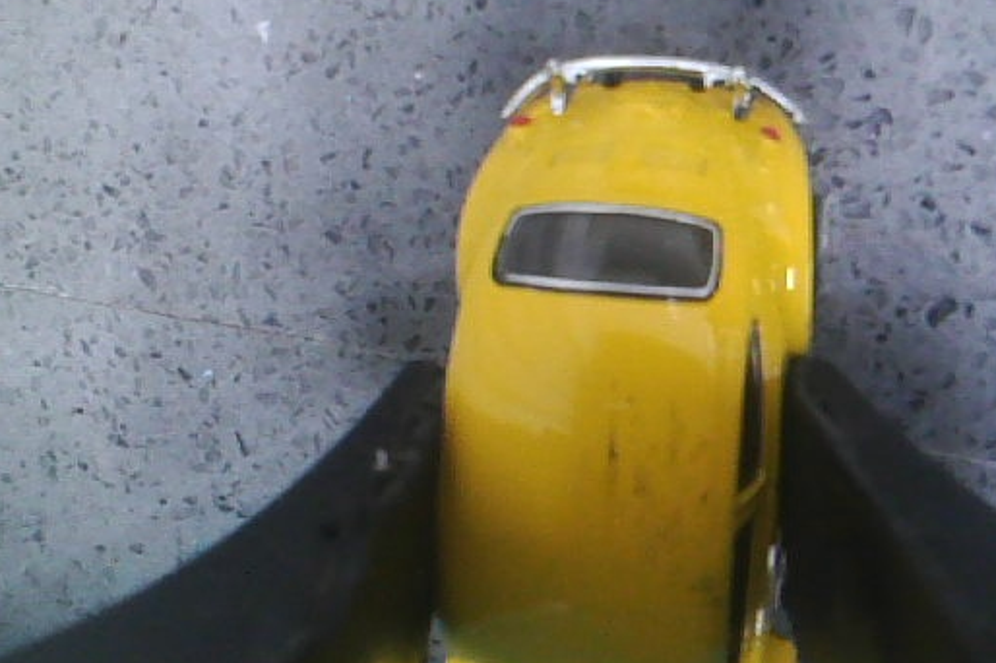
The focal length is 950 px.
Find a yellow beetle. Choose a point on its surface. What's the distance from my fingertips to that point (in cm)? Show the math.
Where the fingertips would meet: pixel (612, 481), depth ~ 11.6 cm
Yellow beetle: pixel (634, 256), depth ~ 10.0 cm
Forward = object depth - fingertip depth = 10.0 - 11.6 = -1.6 cm
Right of the fingertips ~ 0.2 cm
Down from the fingertips ~ -2.8 cm
Straight-line distance = sqrt(forward**2 + right**2 + down**2) = sqrt((-1.6)**2 + 0.2**2 + (-2.8)**2) = 3.2 cm
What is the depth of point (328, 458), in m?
0.089
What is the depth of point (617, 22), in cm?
13.6
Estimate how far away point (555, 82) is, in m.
0.119
